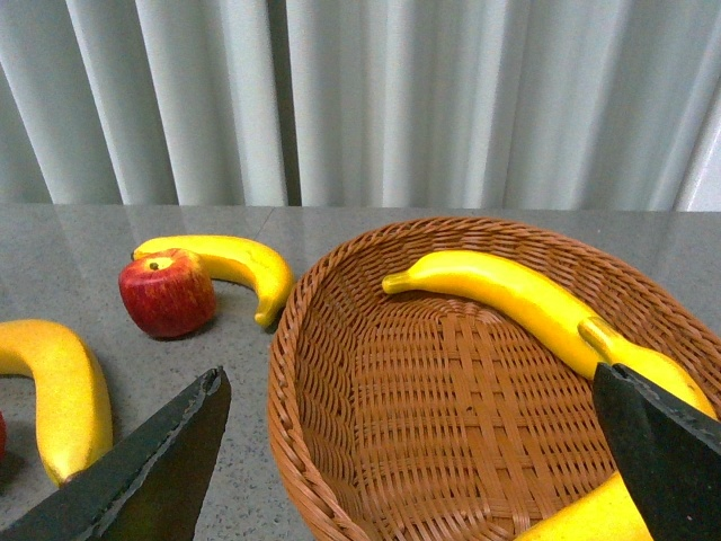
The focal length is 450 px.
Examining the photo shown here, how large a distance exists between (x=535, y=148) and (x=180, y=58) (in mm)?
472

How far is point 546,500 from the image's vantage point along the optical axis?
0.767ft

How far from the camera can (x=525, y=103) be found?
0.581 m

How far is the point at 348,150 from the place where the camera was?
62.0 centimetres

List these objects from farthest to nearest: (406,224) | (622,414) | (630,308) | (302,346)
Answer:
(406,224) → (630,308) → (302,346) → (622,414)

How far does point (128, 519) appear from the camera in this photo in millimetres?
65

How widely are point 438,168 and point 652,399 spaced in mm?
578

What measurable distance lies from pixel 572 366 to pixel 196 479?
287mm

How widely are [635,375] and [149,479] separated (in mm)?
93

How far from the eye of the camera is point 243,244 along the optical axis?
427mm

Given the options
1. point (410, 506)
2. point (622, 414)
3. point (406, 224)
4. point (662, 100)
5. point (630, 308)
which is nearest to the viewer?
point (622, 414)

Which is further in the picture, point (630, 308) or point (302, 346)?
point (630, 308)

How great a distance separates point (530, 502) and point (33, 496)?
0.272 meters

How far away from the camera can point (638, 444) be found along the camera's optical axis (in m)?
0.087

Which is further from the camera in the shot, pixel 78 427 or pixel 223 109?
pixel 223 109

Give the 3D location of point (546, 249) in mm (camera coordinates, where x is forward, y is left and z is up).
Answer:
(377, -156, 22)

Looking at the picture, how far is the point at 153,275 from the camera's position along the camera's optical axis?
13.49 inches

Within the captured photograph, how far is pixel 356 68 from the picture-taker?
1.857 feet

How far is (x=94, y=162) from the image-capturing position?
632 mm

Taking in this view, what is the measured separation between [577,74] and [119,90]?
57.5 centimetres

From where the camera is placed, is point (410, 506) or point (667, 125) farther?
point (667, 125)

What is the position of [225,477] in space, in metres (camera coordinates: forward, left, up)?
(0.258, 0.078, -0.117)

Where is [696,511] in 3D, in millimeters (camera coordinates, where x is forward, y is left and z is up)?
(75, -56, -39)
